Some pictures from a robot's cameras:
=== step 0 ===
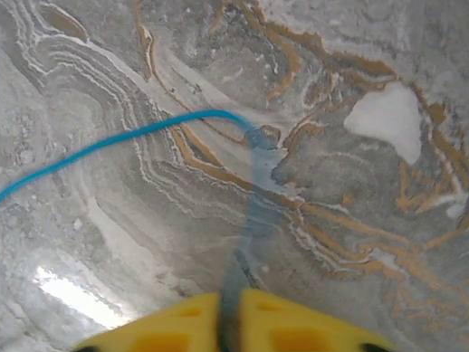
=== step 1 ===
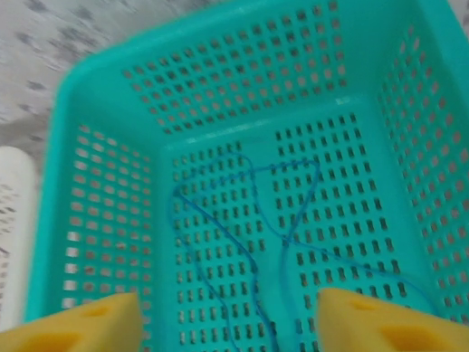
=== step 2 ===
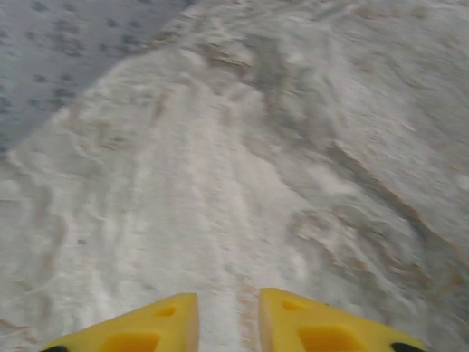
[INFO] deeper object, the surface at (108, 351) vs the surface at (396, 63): The surface at (396, 63)
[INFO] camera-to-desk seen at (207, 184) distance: 0.285 m
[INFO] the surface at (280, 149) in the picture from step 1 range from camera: 0.305 m
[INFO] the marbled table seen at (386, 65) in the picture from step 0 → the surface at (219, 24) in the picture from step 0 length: 0.046 m
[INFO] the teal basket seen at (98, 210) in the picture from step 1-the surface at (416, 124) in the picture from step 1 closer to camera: The surface at (416, 124) in the picture from step 1
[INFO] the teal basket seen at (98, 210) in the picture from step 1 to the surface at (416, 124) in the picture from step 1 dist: 0.223 m
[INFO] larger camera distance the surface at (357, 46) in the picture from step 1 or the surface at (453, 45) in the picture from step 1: The surface at (357, 46) in the picture from step 1
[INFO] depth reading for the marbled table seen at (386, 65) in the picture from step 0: 0.094 m
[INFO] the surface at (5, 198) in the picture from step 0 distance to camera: 0.098 m
